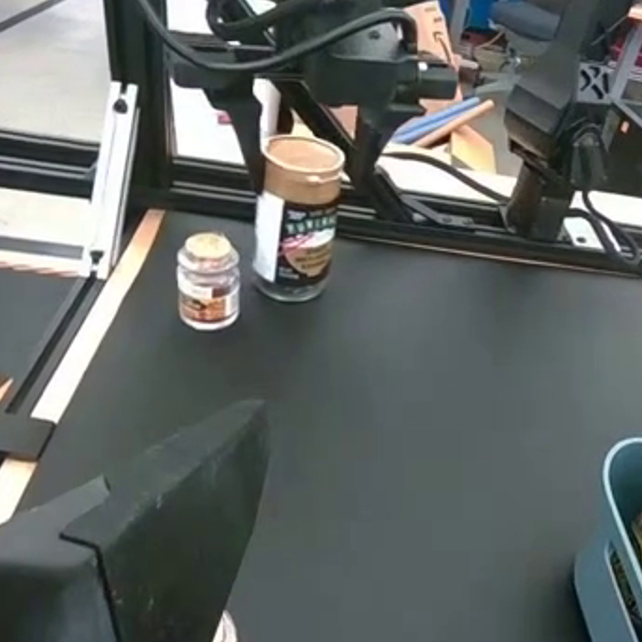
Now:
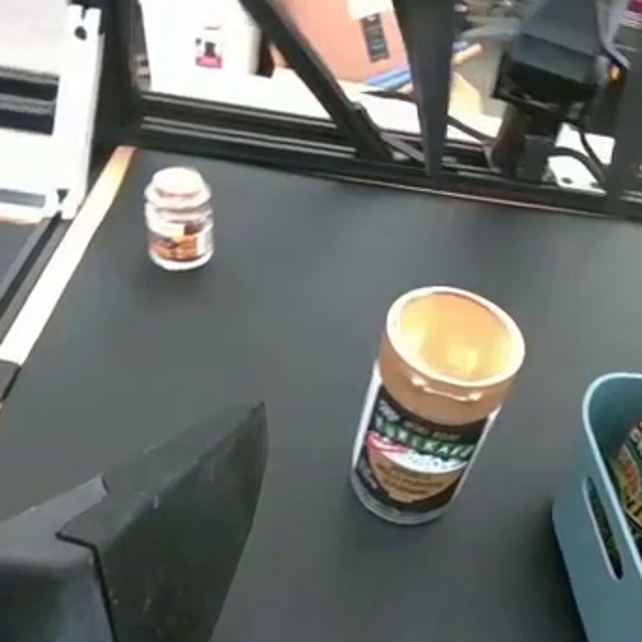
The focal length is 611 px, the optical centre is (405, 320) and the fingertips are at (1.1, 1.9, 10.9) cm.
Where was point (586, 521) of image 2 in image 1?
[609, 586]
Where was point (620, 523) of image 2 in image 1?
out of view
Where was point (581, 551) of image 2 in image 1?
[603, 616]
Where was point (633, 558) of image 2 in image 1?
out of view
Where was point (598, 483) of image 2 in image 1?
[619, 549]
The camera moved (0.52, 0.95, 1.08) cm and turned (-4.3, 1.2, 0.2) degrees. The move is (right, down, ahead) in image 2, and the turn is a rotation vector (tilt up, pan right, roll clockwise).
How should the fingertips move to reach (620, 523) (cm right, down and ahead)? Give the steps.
Match in image 1: out of view, so can't triangulate
Depth ≈ 23.8 cm
Right of the camera = (x - centre x) × depth / focal length = (620 - 405) × 23.8 / 611 = 8.4 cm
Down from the camera = (y - centre y) × depth / focal length = (523 - 320) × 23.8 / 611 = 7.9 cm
Offset = (right, down, depth) - fingertips = (8.4, 7.9, 23.8) - (1.1, 1.9, 10.9) = (7.3, 6.0, 12.9) cm
Between the fingers? no
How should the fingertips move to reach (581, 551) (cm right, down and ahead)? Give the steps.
Match in image 1: (603, 616)
Lens distortion: small, but the parallax is too slight for a reliable depth
Depth ≈ 28.3 cm
Right of the camera = (x - centre x) × depth / focal length = (581 - 405) × 28.3 / 611 = 8.2 cm
Down from the camera = (y - centre y) × depth / focal length = (551 - 320) × 28.3 / 611 = 10.7 cm
Offset = (right, down, depth) - fingertips = (8.2, 10.7, 28.3) - (1.1, 1.9, 10.9) = (7.1, 8.8, 17.4) cm
Between the fingers? no
